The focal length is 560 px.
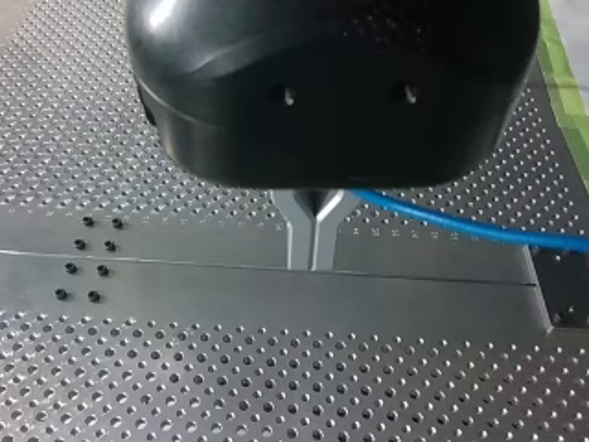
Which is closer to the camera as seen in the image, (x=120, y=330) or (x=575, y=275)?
(x=120, y=330)

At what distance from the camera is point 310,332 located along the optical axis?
0.499 metres

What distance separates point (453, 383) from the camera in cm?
47.2

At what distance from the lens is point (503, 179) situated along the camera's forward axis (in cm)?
63.9

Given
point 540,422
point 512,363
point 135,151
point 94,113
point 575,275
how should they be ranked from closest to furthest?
point 540,422 < point 512,363 < point 575,275 < point 135,151 < point 94,113

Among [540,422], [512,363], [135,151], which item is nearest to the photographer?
[540,422]

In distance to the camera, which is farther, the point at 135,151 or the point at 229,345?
the point at 135,151

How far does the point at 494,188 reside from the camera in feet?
2.066

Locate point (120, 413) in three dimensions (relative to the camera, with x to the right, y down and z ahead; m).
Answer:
(-0.139, 0.154, 0.439)

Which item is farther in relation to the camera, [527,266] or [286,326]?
[527,266]

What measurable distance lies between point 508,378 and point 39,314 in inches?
16.30

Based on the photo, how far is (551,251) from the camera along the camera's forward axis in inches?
22.47

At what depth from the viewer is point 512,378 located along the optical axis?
0.478 meters

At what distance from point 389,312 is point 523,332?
11.8cm

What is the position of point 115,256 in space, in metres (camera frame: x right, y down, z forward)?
(-0.177, 0.035, 0.542)

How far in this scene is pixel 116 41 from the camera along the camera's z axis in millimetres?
792

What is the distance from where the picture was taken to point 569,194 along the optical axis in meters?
0.629

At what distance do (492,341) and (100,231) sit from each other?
1.278 ft

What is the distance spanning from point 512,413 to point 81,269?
15.82 inches

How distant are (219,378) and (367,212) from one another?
0.240 m

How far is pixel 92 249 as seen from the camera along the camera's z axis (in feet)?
1.792

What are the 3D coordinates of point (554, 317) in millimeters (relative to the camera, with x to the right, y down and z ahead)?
(234, 87, 516)

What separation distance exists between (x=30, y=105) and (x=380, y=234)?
1.506 feet
